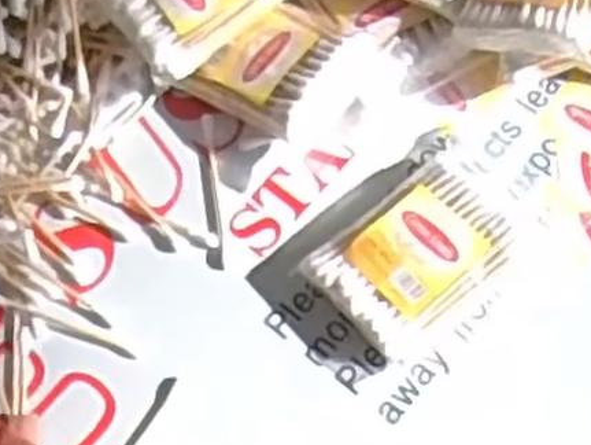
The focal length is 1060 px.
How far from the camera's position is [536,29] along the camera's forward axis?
0.407 m

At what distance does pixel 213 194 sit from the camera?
0.445 metres

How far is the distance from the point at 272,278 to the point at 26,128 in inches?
5.09

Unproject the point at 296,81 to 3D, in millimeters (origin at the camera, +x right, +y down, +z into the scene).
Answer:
(1, -57, 431)

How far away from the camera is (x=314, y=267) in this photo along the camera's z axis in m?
0.407

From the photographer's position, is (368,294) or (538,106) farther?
(538,106)

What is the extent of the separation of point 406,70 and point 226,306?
0.126 meters

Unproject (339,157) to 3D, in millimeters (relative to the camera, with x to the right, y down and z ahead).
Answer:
(19, -27, 446)

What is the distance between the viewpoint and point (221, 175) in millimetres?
448

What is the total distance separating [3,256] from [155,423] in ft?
0.313

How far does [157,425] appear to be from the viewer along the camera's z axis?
406 mm

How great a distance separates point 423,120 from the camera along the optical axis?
446 millimetres

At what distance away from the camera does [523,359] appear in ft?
1.308

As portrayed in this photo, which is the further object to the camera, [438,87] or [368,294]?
[438,87]

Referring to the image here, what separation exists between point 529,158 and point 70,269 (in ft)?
0.637

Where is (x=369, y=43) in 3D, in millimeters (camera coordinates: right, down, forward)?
(31, -74, 438)

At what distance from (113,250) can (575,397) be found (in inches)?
7.66

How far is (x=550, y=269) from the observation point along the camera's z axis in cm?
40.9

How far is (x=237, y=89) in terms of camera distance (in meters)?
0.442

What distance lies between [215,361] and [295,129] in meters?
0.098
